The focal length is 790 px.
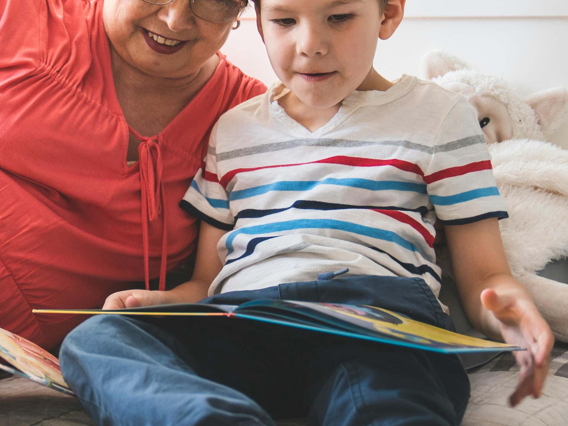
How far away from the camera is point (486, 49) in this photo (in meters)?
1.40

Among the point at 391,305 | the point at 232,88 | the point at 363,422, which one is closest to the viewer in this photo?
the point at 363,422

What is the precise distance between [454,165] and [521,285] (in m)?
0.17

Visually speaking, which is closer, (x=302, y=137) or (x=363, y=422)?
(x=363, y=422)

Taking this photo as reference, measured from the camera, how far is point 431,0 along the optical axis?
55.6 inches

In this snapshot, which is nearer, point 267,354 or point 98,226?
point 267,354

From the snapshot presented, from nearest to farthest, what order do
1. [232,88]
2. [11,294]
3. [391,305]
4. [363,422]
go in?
[363,422] < [391,305] < [11,294] < [232,88]

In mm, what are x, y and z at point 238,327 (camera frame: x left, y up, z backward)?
(50, -126, -871)

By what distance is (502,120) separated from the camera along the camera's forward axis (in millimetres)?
1291

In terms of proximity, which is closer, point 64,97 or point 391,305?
point 391,305

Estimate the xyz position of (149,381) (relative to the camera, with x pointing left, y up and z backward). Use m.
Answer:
(0.12, -0.15, -0.70)

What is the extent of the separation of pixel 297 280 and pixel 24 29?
1.72 feet

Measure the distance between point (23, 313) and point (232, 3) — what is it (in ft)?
1.64

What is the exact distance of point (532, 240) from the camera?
45.7 inches

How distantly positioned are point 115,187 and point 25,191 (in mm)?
118

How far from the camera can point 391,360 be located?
0.77m

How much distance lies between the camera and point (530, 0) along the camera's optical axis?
135 centimetres

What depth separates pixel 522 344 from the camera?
2.46ft

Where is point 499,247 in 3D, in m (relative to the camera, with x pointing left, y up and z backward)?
(-0.27, -0.04, -1.00)

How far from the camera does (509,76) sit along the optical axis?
139cm

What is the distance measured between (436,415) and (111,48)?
0.71 meters

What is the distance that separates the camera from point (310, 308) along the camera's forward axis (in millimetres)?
698

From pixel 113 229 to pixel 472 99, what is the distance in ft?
1.99
